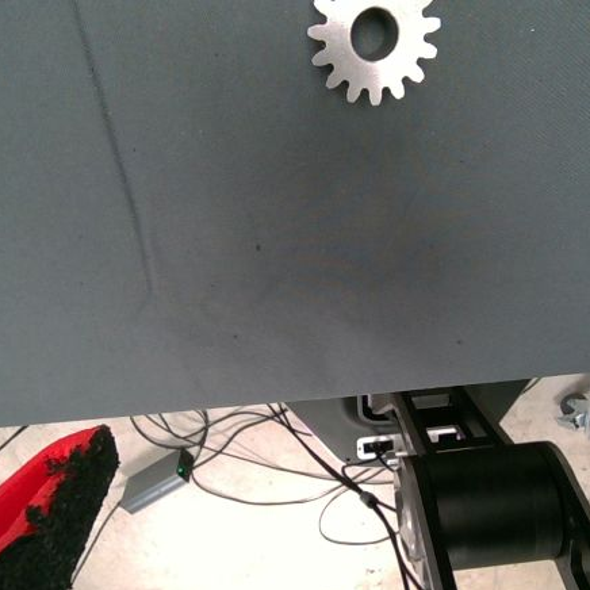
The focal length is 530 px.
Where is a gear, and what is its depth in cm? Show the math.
Position in the image: (363, 75)
Edge pixels: (318, 52), (436, 52)
Span in the image = 436 - 318 = 118 px
Physical span: about 4.1 cm
Distance = focal length * physical span / span in the image = 530 * 4.1 / 118 = 18.4 cm
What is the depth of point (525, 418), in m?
1.388
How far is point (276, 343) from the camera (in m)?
0.246
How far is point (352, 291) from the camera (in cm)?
23.4
